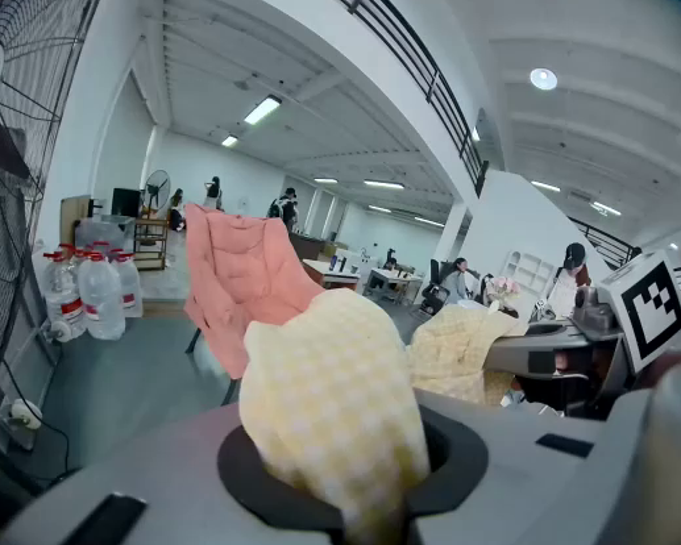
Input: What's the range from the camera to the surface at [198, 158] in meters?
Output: 4.4 m
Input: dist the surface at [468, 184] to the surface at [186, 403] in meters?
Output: 5.1 m
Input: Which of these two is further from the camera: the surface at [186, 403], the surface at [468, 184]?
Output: The surface at [468, 184]
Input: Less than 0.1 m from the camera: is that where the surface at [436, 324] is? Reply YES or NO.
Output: NO
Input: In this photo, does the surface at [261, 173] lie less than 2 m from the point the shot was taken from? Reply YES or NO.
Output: NO
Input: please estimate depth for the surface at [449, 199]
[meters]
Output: 4.5 m
